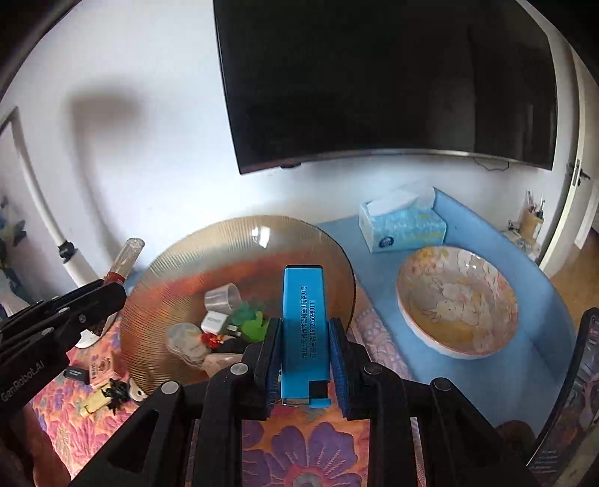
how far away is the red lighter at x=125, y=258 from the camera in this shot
12.6 cm.
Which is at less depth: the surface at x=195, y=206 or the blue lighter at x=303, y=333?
The blue lighter at x=303, y=333.
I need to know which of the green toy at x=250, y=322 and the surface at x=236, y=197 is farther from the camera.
The surface at x=236, y=197.
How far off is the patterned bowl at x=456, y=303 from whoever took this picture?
25.9 cm.
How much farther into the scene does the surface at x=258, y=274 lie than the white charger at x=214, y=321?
8.6 cm.
